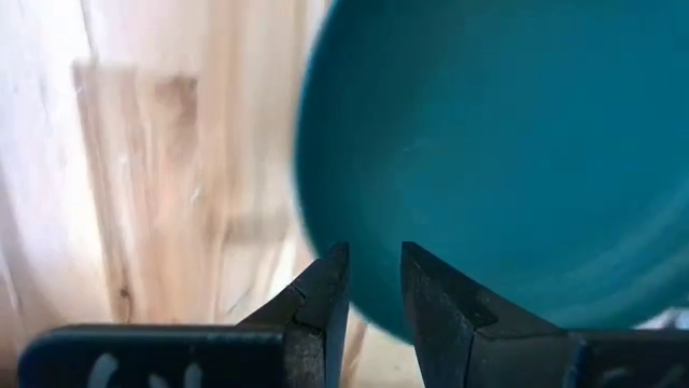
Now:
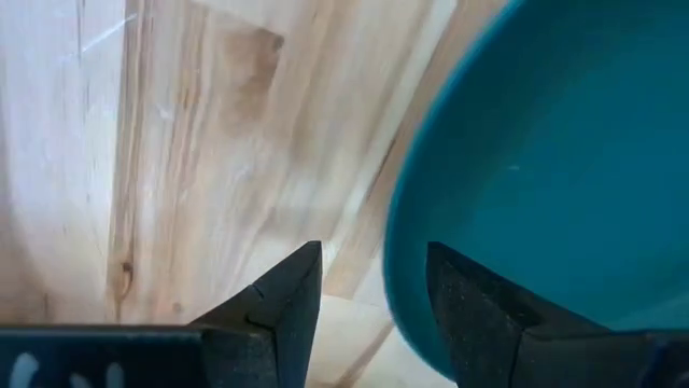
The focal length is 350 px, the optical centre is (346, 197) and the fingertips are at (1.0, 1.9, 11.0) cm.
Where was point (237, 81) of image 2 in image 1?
[170, 120]
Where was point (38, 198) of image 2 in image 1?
[44, 247]
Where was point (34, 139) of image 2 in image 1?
[32, 196]
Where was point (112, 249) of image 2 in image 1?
[109, 279]
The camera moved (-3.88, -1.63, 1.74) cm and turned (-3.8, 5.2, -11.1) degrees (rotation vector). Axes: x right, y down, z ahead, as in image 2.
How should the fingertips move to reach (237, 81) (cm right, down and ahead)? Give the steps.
In image 1: (170, 120)
Lens distortion: small
Without the rotation = (170, 120) rotated by (3.8, -5.2, 11.1) degrees = (146, 53)
Disparity in x = 146 - 237 = -91 px
Pixels from centre = 146 - 346 = -200 px
Depth = (focal length * move right - pixels from centre * move ahead) / disparity = (350 * (-3.88) - (-200) * 1.74) / (-91) = (-1358 - (-348)) / (-91) = -1010 / (-91) = 11.1 cm
Right of the camera = (x - centre x) * depth / focal length = (237 - 346) * 11.1 / 350 = -3.5 cm
Down from the camera = (y - centre y) * depth / focal length = (81 - 197) * 11.1 / 350 = -3.7 cm
Offset = (right, down, depth) - fingertips = (-3.5, -3.7, 11.1) - (1.0, 1.9, 11.0) = (-4.5, -5.6, 0.1) cm
Would closing now pinch that exact spot? no
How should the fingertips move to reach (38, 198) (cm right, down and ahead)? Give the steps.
In image 1: (44, 247)
Lens distortion: small
Without the rotation = (44, 247) rotated by (3.8, -5.2, 11.1) degrees = (-18, 160)
Disparity in x = -18 - 38 = -56 px
Pixels from centre = -18 - 346 = -364 px
Depth = (focal length * move right - pixels from centre * move ahead) / disparity = (350 * (-3.88) - (-364) * 1.74) / (-56) = (-1358 - (-633.36)) / (-56) = -724.64 / (-56) = 12.9 cm
Right of the camera: about -11.5 cm
Down from the camera: about 0.1 cm
Offset = (right, down, depth) - fingertips = (-11.5, 0.1, 12.9) - (1.0, 1.9, 11.0) = (-12.5, -1.8, 1.9) cm
Would closing now pinch that exact spot? no
